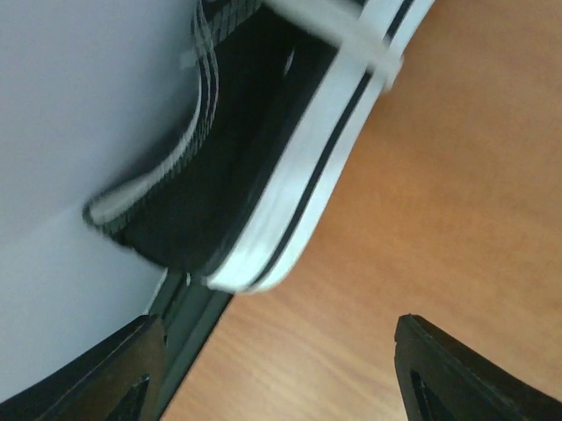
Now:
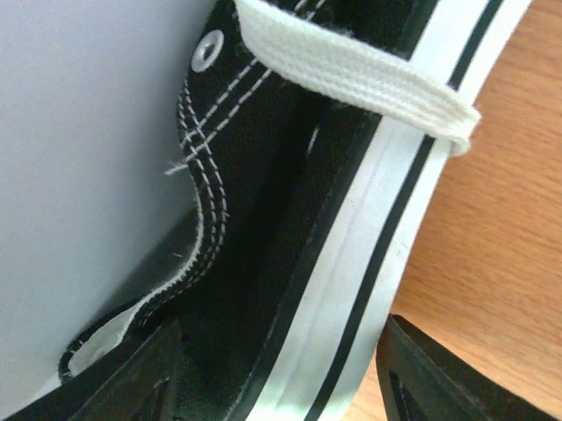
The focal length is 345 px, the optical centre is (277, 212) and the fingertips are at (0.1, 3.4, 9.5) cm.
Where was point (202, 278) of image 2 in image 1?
[199, 150]
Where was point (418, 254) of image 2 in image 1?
[357, 149]
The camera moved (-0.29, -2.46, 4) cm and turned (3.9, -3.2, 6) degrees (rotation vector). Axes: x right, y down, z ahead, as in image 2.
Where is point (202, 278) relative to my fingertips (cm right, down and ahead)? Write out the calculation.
Same point in image 1: (199, 150)
Lens distortion: small
Without the rotation = (199, 150) rotated by (-3.9, 3.2, -6) degrees = (215, 182)
Shift in y = 182 − 278 = -96 px
Pixels from centre = 182 − 212 = -30 px
Depth = (focal length × move down − pixels from centre × move ahead) / shift = (345 × (-2.46) − (-30) × 4) / (-96) = (-848.7 − (-120)) / (-96) = -728.7 / (-96) = 7.6 cm
Right of the camera = (x − centre x) × depth / focal length = (202 − 277) × 7.6 / 345 = -1.7 cm
Down from the camera = (y − centre y) × depth / focal length = (278 − 212) × 7.6 / 345 = 1.5 cm
From the fingertips = (right, down, depth) − fingertips = (-1.7, 1.5, 7.6) − (0.1, 3.4, 9.5) = (-1.8, -1.9, -1.9) cm
Would the fingertips close on that exact spot? no
